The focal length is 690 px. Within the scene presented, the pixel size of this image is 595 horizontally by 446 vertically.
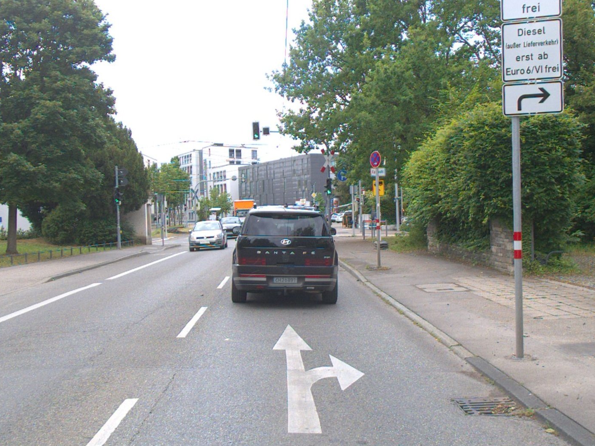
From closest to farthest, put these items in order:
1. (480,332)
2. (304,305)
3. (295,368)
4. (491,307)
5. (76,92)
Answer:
(295,368), (480,332), (491,307), (304,305), (76,92)

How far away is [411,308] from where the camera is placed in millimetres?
11350

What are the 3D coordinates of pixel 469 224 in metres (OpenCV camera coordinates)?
(4.33, 0.03, 17.42)

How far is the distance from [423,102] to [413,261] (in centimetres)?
938

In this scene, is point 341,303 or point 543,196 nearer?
point 341,303

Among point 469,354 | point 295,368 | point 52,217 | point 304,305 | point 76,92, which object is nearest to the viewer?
point 295,368

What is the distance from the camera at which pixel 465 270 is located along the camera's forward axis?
16.9 meters

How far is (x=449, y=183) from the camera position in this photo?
1776cm

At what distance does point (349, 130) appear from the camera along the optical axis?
3053 cm

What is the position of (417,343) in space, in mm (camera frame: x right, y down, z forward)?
(1464, 1407, 8455)

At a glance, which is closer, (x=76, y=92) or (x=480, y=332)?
(x=480, y=332)

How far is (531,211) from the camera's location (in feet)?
51.5

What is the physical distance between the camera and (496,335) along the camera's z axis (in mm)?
8621

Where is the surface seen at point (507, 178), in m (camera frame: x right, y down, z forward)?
(4.68, -0.94, 15.39)

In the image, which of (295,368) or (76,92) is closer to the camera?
(295,368)

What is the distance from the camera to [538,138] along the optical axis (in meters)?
15.2

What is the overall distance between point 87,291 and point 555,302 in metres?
9.92

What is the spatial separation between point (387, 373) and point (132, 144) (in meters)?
36.9

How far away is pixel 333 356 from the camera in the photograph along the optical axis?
302 inches

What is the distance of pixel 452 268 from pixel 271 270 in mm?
7735

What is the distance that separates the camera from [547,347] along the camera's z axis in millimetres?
7661

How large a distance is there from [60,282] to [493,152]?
11.9m

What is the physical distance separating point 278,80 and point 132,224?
1770 centimetres
